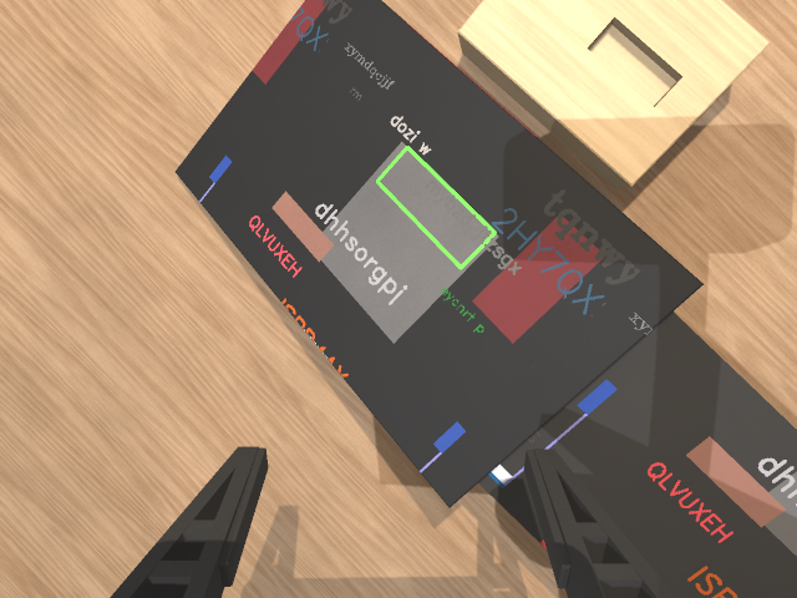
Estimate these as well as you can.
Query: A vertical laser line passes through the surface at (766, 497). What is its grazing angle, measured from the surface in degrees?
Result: About 90 deg.
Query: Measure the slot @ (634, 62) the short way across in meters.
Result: About 0.011 m.
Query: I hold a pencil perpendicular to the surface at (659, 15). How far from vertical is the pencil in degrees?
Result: About 0 deg.
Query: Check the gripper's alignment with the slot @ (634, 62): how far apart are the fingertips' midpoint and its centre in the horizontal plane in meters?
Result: About 0.120 m.
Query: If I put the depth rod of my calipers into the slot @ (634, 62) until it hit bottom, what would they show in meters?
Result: About 0.006 m.
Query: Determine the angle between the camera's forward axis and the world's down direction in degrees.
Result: About 14 deg.
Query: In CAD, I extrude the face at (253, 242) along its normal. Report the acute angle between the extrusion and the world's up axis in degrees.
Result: About 16 deg.
